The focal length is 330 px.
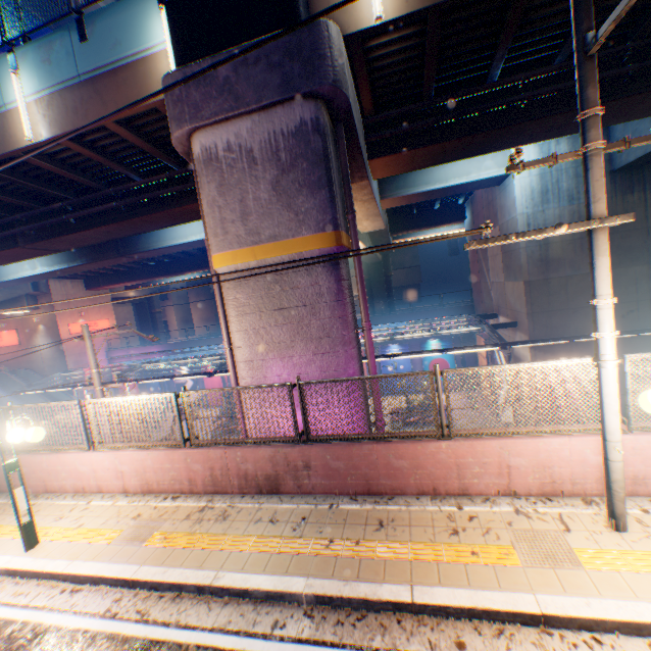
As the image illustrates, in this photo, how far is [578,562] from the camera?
408cm

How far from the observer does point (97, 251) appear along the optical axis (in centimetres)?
2013

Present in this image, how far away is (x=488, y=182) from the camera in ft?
50.7

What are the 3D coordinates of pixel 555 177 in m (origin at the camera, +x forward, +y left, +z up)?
(14.09, -9.94, 6.42)

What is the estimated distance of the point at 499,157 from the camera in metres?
14.5

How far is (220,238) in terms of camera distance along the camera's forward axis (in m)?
7.73

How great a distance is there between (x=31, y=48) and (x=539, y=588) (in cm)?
1607

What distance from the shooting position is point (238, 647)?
12.8ft

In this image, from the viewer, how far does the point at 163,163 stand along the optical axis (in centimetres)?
1199

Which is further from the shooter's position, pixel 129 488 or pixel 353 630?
pixel 129 488

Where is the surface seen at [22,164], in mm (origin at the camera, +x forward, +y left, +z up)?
(11156, 10332, 5501)

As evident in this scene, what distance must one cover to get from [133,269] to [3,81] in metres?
25.5

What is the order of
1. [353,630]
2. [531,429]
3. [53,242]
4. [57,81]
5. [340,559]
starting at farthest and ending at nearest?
[53,242]
[57,81]
[531,429]
[340,559]
[353,630]

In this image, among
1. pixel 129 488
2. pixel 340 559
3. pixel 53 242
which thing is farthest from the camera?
pixel 53 242

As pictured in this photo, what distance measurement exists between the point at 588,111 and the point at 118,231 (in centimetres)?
1616

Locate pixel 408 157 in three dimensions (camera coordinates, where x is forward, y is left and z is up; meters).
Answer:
(10.88, -2.78, 5.61)

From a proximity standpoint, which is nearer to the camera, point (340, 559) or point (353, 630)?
point (353, 630)

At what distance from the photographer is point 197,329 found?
5657 cm

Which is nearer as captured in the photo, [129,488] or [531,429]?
[531,429]

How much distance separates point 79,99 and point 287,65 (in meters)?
6.42

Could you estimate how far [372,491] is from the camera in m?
5.95

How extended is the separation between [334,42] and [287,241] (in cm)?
412

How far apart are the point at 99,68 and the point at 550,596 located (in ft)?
46.1
